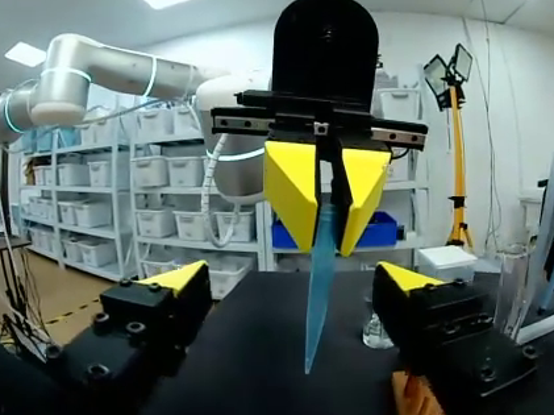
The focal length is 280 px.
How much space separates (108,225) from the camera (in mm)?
2587

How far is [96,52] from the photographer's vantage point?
1.376 ft

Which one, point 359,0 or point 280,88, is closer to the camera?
point 280,88

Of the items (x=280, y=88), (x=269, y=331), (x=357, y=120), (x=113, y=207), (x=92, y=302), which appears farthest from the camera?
(x=113, y=207)

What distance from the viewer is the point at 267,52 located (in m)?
2.342

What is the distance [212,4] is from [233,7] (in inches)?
8.21

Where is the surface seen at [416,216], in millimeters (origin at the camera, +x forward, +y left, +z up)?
(2091, -1143, -104)

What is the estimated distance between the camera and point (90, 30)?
207.1 centimetres

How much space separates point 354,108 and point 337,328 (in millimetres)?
388

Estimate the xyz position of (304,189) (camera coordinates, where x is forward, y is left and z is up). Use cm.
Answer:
(8.5, -0.9, 0.6)

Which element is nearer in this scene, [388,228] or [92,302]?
[388,228]

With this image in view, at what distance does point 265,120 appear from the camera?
0.504 ft

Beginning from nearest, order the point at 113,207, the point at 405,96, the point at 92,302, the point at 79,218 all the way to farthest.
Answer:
the point at 405,96
the point at 92,302
the point at 113,207
the point at 79,218

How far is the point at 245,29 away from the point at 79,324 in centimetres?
301.4

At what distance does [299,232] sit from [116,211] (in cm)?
257.8

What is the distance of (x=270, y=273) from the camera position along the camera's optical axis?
0.750 m

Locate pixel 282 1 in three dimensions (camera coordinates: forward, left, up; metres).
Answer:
(2.024, -0.022, 1.851)

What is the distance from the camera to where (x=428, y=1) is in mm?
1771

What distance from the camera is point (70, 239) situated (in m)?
2.650

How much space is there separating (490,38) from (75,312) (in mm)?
4621

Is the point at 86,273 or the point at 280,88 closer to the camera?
the point at 280,88

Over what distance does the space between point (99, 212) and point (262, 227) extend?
6.158ft

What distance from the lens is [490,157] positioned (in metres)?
1.989
